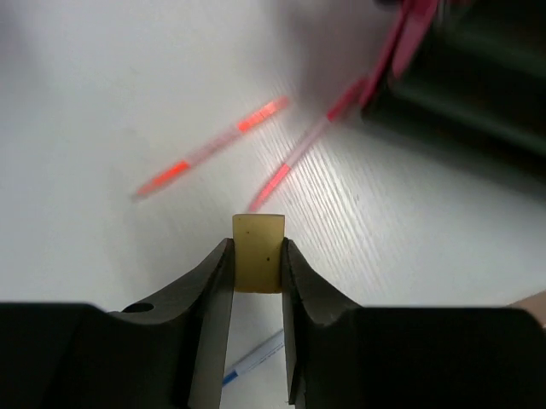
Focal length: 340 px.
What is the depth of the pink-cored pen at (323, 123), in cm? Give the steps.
Actual size ≈ 14.4 cm
Edge pixels: (249, 207), (364, 78)
Size in the image = √((364 − 249)² + (207 − 78)²) = 173 px
Distance = focal length × actual size ÷ size in the image = 340 × 14.4 ÷ 173 = 28.3 cm
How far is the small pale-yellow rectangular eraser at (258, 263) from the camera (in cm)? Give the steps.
Actual size ≈ 3.4 cm
Edge pixels: (258, 214), (258, 292)
Size in the image = 292 − 214 = 78 px
Distance = focal length × actual size ÷ size in the image = 340 × 3.4 ÷ 78 = 14.8 cm
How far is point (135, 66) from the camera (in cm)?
27.4
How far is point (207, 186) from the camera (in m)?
0.27
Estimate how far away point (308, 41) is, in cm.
27.7
